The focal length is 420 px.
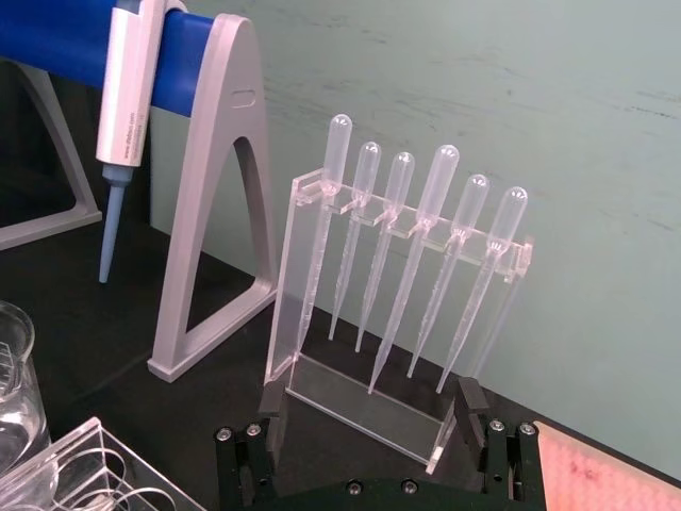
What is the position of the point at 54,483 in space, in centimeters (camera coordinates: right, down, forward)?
(-14.0, 11.2, 20.4)

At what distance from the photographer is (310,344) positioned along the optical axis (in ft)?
1.37

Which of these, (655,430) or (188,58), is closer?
(188,58)

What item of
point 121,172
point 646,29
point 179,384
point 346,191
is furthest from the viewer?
point 646,29

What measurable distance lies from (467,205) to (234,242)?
744 millimetres

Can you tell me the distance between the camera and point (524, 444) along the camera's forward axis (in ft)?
0.43

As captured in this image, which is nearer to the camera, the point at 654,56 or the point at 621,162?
the point at 654,56

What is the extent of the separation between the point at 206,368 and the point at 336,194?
8.04 inches

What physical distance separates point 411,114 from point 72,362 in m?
0.54

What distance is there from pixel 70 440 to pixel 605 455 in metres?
0.34

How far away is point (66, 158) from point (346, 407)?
0.44 m

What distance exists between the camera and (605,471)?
28.5 centimetres

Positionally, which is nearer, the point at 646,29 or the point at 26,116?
the point at 646,29

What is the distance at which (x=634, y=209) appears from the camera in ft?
1.79

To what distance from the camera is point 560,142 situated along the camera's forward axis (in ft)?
1.83

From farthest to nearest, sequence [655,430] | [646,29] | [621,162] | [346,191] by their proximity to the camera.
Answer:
[655,430] > [621,162] > [646,29] > [346,191]

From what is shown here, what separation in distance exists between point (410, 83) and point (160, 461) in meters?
0.57

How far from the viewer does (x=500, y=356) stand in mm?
728

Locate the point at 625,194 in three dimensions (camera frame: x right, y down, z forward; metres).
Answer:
(0.375, -0.082, 0.545)

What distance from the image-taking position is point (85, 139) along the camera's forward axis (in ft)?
2.70

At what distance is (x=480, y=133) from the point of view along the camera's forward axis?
0.60m

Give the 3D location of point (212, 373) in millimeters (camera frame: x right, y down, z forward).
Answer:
(-113, 103, 370)

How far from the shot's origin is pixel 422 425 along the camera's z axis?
0.35 m
